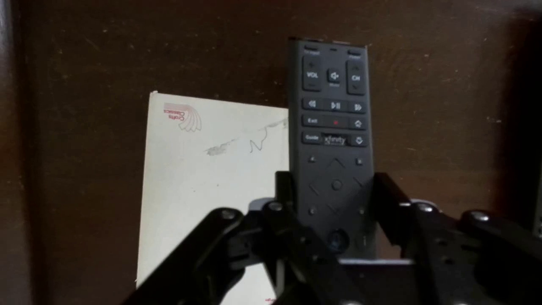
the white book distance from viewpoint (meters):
0.237
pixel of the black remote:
332,142
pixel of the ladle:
Not in this picture.
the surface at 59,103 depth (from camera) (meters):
0.220
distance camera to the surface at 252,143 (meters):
0.238
